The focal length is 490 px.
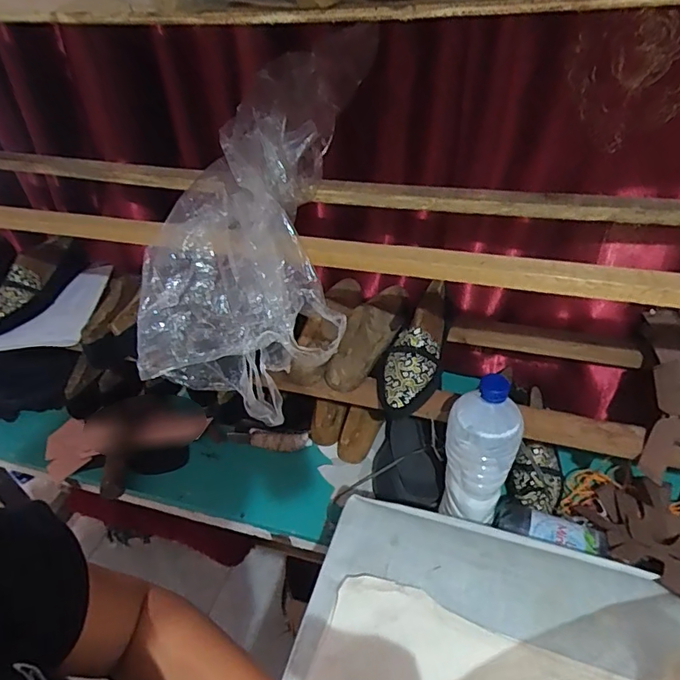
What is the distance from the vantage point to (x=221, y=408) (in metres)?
0.925

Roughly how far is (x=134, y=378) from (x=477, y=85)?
29.88 inches

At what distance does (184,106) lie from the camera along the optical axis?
92.0 centimetres

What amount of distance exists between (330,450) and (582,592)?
0.444 metres

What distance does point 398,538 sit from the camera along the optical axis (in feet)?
1.964

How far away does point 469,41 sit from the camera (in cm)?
63.7

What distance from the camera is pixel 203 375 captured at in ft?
1.749

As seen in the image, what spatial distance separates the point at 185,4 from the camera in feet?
1.225

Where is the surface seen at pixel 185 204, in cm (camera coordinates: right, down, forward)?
(-16.7, -14.6, 53.2)

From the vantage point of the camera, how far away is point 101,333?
0.717 metres

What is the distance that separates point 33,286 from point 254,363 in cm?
56.4

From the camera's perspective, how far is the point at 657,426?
61.5 cm

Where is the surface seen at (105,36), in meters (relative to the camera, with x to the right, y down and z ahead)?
(-0.365, -0.472, 0.766)

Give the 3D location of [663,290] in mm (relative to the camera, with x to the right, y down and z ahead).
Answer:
(296, -45, 451)

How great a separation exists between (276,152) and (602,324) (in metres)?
0.534

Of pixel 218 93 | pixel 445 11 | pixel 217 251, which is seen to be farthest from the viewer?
pixel 218 93

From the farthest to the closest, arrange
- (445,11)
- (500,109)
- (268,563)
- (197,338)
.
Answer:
(268,563) → (500,109) → (197,338) → (445,11)

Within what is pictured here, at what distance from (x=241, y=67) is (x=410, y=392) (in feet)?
1.892

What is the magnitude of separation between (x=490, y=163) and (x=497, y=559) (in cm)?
53.2

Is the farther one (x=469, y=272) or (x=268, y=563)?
(x=268, y=563)

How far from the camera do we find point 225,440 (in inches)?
35.32

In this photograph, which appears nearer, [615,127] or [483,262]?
[483,262]

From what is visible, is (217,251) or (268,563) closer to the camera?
(217,251)
